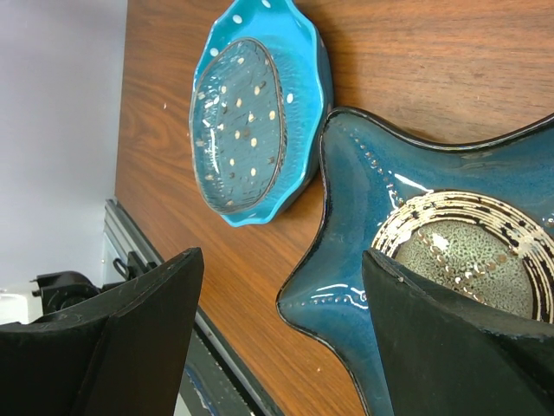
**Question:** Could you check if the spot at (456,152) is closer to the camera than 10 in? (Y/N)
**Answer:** Y

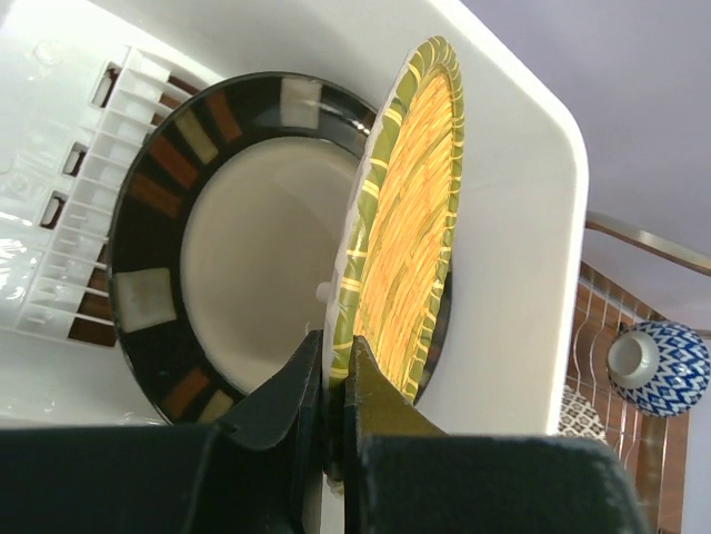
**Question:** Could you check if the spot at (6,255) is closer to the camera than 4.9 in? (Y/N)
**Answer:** N

